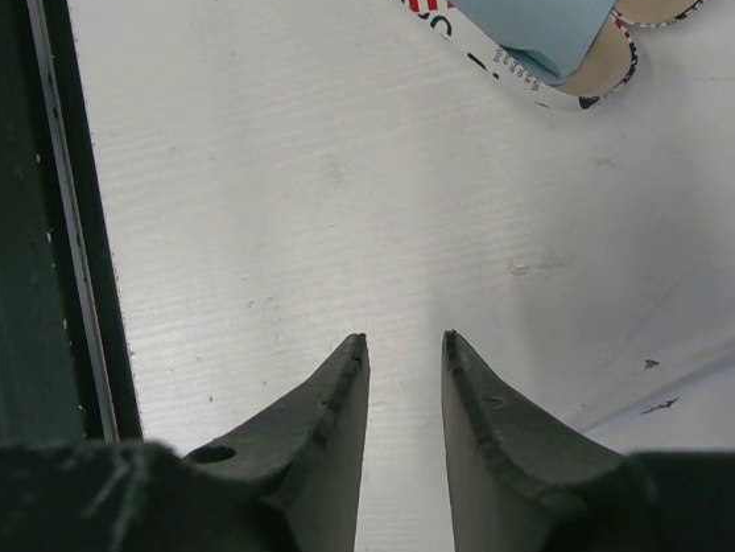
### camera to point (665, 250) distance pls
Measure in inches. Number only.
8.0

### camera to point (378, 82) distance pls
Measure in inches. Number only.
9.2

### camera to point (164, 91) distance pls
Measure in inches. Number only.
10.4

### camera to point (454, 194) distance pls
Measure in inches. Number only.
8.9

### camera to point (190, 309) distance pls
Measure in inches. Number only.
10.5

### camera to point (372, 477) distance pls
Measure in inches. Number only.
9.6

